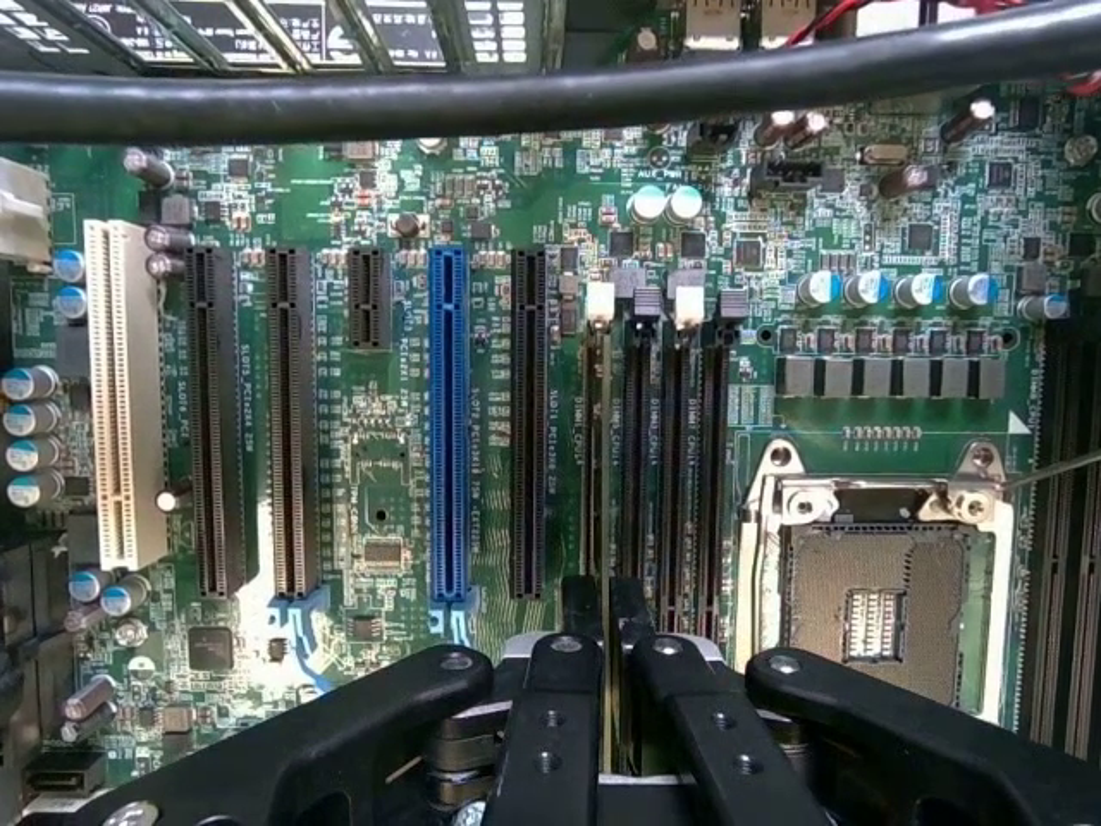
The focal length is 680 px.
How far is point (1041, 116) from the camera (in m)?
0.178
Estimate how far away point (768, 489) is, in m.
0.182
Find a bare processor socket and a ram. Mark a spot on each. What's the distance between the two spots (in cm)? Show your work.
Bare processor socket: at (878, 592), depth ≈ 18.6 cm
Ram: at (594, 449), depth ≈ 18.1 cm
Offset across the image ≈ 8.9 cm
Depth offset = 18.6 - 18.1 = 0.5 cm
Straight-line distance = sqrt(offset across the image^2 + depth offset^2) = sqrt(8.9^2 + 0.5^2) = 8.9 cm
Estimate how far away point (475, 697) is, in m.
0.101
